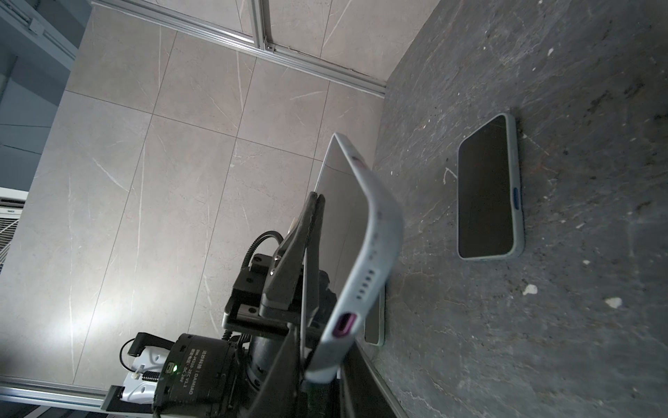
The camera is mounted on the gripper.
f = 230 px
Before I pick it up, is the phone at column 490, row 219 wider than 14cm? no
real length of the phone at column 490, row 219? around 14.8cm
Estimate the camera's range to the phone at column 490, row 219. around 24.3cm
